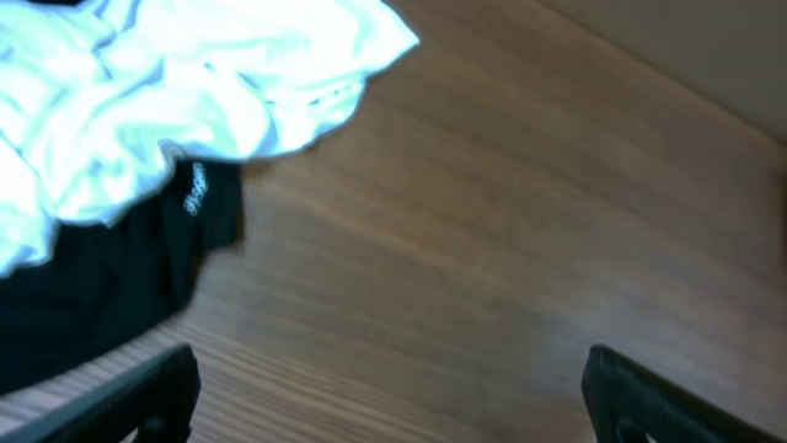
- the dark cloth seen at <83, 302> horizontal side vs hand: left
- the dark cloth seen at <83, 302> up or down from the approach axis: down
